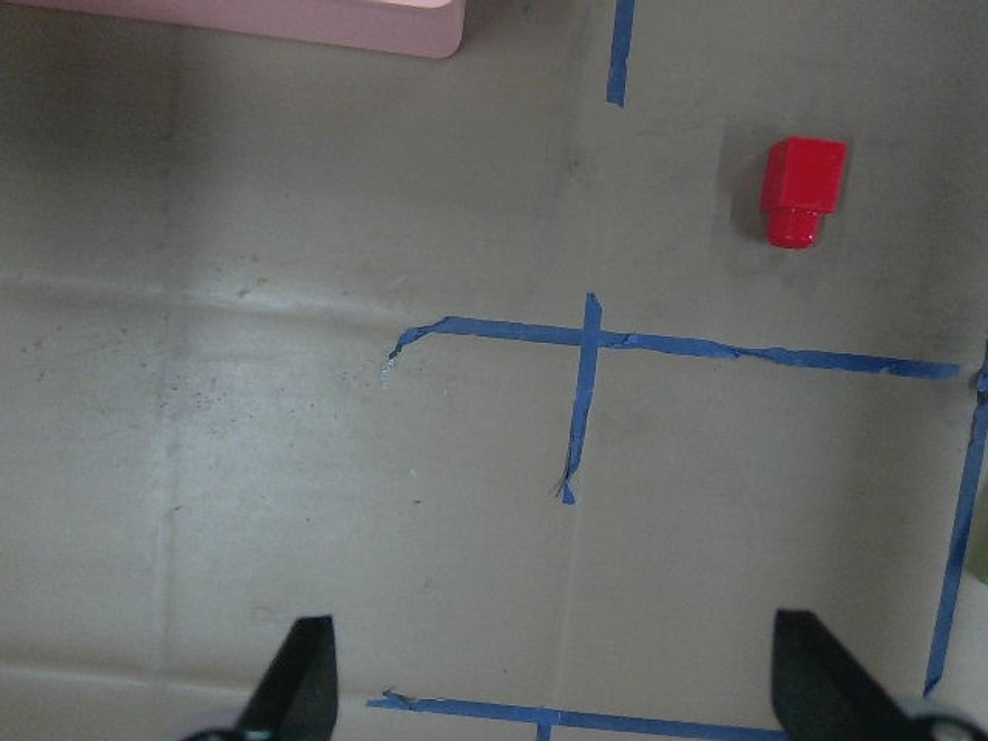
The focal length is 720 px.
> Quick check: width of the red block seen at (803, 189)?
4.2 centimetres
